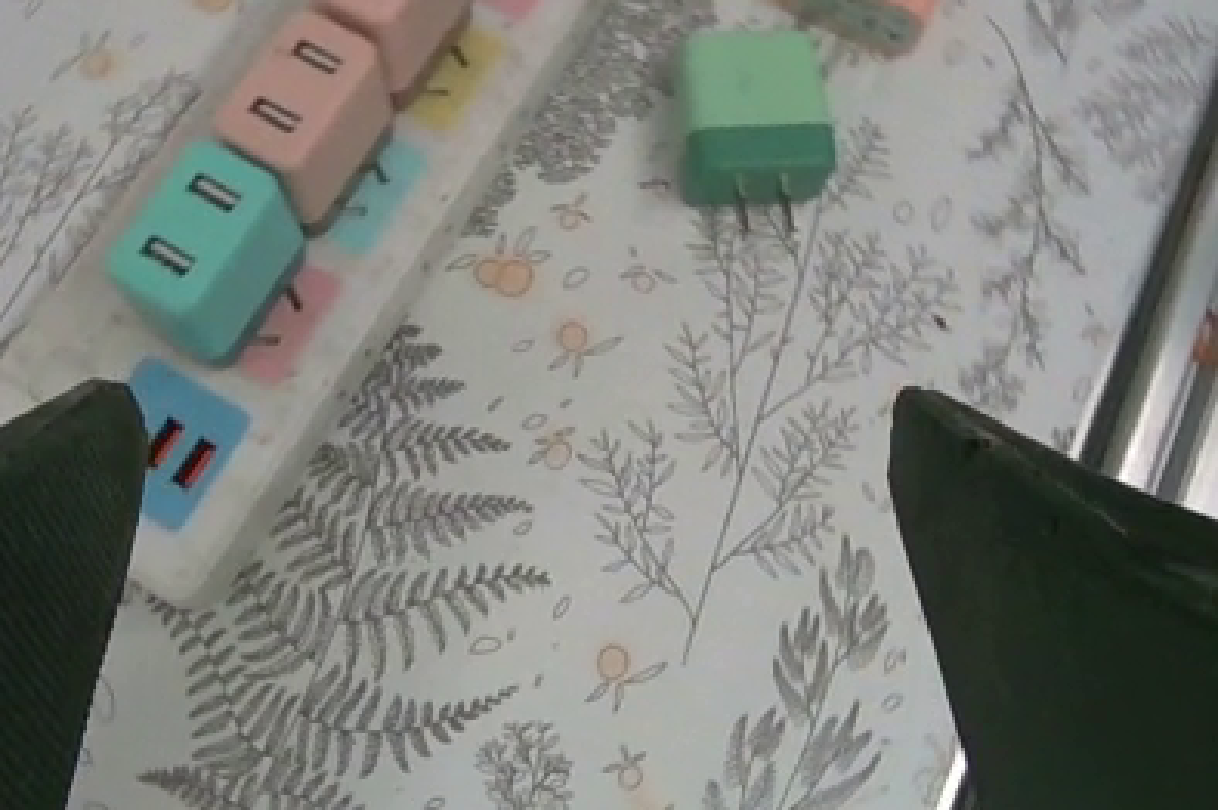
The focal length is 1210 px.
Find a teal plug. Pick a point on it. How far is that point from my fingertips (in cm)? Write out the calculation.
Where the fingertips would meet: at (511, 408), depth ≈ 14.9 cm
Teal plug: at (211, 248), depth ≈ 27.3 cm
Forward = object depth - fingertip depth = 27.3 - 14.9 = 12.4 cm
Right of the fingertips ≈ -6.6 cm
Down from the fingertips ≈ -2.0 cm
Distance = sqrt(forward^2 + right^2 + down^2) = sqrt(12.4^2 + (-6.6)^2 + (-2.0)^2) = 14.2 cm
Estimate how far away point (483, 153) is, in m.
0.334
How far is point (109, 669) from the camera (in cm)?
31.3
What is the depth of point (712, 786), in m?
0.306
